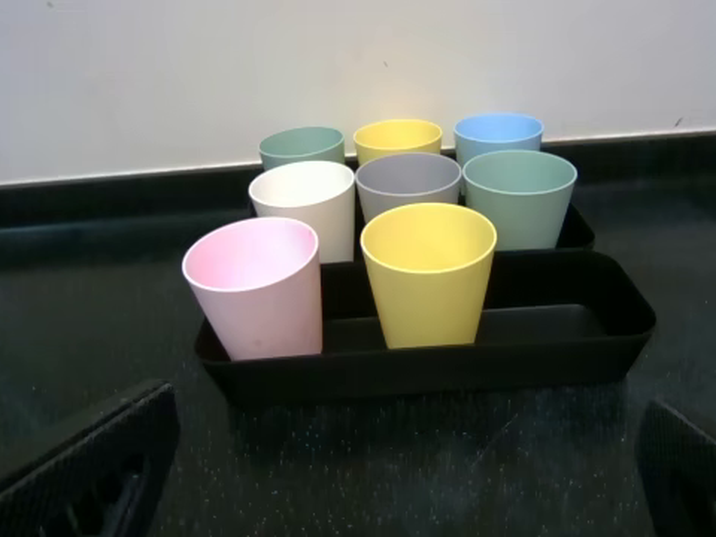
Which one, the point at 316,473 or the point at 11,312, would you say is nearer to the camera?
the point at 316,473

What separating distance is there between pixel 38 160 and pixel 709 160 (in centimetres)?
73.6

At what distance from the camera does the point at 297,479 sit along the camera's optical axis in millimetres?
257

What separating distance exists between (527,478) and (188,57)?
48.1 cm

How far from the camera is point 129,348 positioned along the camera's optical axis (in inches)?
14.47

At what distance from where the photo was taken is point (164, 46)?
0.49 m

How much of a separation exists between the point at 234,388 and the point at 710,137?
0.53 meters

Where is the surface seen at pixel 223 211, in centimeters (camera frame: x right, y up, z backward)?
(-15.3, 6.5, -56.0)

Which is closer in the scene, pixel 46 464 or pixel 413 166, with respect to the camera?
pixel 46 464

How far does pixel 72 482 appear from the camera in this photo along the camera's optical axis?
0.07 metres

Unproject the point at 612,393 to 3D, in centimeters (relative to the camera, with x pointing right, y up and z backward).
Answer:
(15.2, -7.5, -28.0)

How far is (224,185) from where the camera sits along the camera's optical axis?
21.64 inches

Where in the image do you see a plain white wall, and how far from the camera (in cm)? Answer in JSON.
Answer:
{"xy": [361, 60], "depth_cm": 48.7}

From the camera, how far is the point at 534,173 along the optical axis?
15.31 inches

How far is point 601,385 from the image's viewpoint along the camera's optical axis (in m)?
0.29

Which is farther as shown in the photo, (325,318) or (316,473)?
(325,318)

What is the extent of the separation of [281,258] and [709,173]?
1.552ft

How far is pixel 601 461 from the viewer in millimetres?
244
